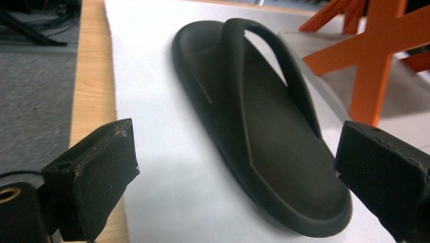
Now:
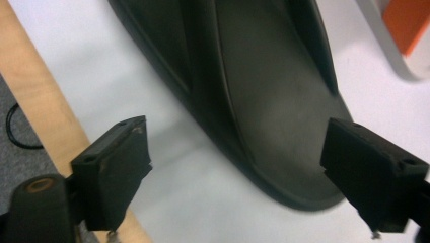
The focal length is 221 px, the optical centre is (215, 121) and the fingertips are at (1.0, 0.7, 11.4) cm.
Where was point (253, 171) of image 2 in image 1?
[255, 176]
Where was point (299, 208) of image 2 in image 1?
[300, 227]
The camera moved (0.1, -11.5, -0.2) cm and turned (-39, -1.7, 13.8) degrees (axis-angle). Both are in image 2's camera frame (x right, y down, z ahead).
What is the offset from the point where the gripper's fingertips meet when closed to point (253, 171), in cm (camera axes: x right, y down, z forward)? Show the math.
Match in image 1: (255, 176)
Lens distortion: small
Corrected for the turn = (255, 176) rotated by (39, 1.7, -13.8) degrees = (259, 5)
Parallax in y = 5 - 171 = -166 px
Pixels from centre = 5 - 121 = -116 px
Depth = (focal length * move down - pixels from centre * move ahead) / parallax = (221 * (-11.5) - (-116) * (-0.2)) / (-166) = (-2541.5 - 23.2) / (-166) = -2564.7 / (-166) = 15.4 cm
Right of the camera = (x - centre x) * depth / focal length = (253 - 215) * 15.4 / 221 = 2.6 cm
Down from the camera = (y - centre y) * depth / focal length = (171 - 121) * 15.4 / 221 = 3.5 cm
From the fingertips = (right, down, depth) - fingertips = (2.6, 3.5, 15.4) - (1.0, 0.7, 11.4) = (1.6, 2.8, 4.0) cm
Would the fingertips close on that exact spot? no
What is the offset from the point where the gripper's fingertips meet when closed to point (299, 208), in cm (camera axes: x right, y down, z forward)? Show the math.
Match in image 1: (300, 227)
Lens distortion: small
Corrected for the turn = (300, 227) rotated by (39, 1.7, -13.8) degrees = (307, 47)
Parallax in y = 47 - 208 = -161 px
Pixels from centre = 47 - 121 = -74 px
Depth = (focal length * move down - pixels from centre * move ahead) / parallax = (221 * (-11.5) - (-74) * (-0.2)) / (-161) = (-2541.5 - 14.8) / (-161) = -2556.3 / (-161) = 15.9 cm
Right of the camera = (x - centre x) * depth / focal length = (299 - 215) * 15.9 / 221 = 6.0 cm
Down from the camera = (y - centre y) * depth / focal length = (208 - 121) * 15.9 / 221 = 6.3 cm
From the fingertips = (right, down, depth) - fingertips = (6.0, 6.3, 15.9) - (1.0, 0.7, 11.4) = (5.0, 5.6, 4.5) cm
Would the fingertips close on that exact spot? no
